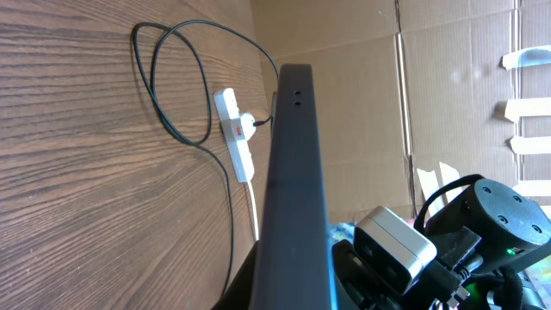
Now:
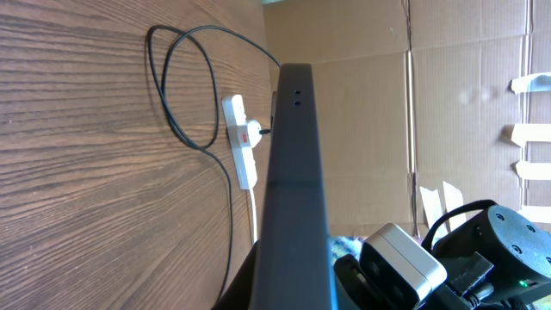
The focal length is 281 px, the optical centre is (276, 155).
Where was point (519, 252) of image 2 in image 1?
[505, 222]
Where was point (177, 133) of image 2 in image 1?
[170, 130]
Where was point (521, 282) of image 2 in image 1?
[508, 250]
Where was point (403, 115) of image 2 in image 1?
[396, 99]
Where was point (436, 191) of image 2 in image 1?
[432, 172]
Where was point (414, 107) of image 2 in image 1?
[407, 89]
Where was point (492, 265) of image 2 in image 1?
[479, 237]
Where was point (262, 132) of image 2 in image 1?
[255, 124]
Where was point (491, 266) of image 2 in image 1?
[478, 238]
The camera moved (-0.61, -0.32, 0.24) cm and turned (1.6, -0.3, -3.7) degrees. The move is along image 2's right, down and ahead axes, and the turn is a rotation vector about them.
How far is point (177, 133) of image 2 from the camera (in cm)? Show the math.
In image 1: (170, 130)
Lens distortion: small
Corrected for the turn = (170, 130) rotated by (-1.6, 0.3, 3.7) degrees = (174, 131)
Parallax in x = 174 − 177 = -3 px, too small to triangulate
Estimated depth ≈ 41.0 cm
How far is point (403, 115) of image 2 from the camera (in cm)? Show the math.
In image 1: (396, 99)
Lens distortion: small
Corrected for the turn = (396, 99) rotated by (-1.6, 0.3, 3.7) degrees = (400, 115)
Parallax in x = 400 − 403 = -3 px, too small to triangulate
Estimated depth ≈ 87.5 cm
